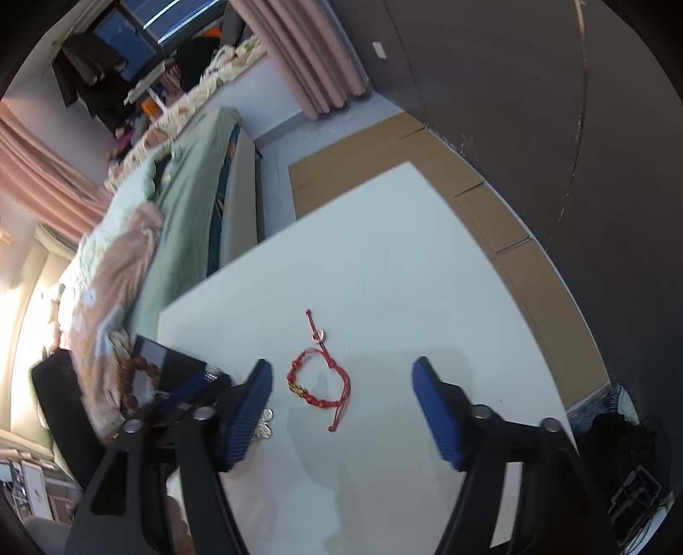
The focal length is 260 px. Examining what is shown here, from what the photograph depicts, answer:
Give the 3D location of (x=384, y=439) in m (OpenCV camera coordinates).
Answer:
(0.032, 0.109, 0.173)

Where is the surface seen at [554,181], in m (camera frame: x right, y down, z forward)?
(0.479, -0.249, 0.403)

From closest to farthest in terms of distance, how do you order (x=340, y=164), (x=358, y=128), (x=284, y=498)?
(x=284, y=498) < (x=340, y=164) < (x=358, y=128)

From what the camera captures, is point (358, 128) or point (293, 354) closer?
point (293, 354)

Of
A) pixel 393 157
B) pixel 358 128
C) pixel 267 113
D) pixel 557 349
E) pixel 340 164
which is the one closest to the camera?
pixel 557 349

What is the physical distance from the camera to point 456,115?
2.209 feet

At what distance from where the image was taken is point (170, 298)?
0.430 metres

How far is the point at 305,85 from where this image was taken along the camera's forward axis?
44.57 inches

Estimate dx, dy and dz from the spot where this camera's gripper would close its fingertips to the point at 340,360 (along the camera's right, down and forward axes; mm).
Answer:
(-2, 20, 87)

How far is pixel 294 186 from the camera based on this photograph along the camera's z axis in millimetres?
1154

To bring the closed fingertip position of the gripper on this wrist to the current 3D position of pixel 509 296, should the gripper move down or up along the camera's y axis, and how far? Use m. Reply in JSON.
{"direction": "up", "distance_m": 0.033}

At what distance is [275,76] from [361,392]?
1717 mm

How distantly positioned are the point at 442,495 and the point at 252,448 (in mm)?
174

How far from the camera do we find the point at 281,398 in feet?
0.729

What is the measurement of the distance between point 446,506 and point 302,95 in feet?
5.460

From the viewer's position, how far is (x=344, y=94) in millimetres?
1246

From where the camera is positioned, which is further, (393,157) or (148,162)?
(393,157)

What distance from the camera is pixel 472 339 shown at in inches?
6.87

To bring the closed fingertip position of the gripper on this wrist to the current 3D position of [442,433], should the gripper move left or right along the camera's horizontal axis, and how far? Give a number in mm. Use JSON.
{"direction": "right", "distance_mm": 34}

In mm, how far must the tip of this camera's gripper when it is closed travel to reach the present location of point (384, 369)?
78

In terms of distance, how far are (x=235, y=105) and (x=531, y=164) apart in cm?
159.6

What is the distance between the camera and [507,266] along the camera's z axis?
60.8 cm

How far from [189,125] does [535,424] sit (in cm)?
192.5

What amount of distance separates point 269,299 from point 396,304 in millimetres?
139

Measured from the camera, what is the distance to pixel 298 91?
1.141m

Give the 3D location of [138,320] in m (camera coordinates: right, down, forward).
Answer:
(-0.413, 0.057, 0.418)

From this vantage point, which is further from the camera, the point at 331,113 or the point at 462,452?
the point at 331,113
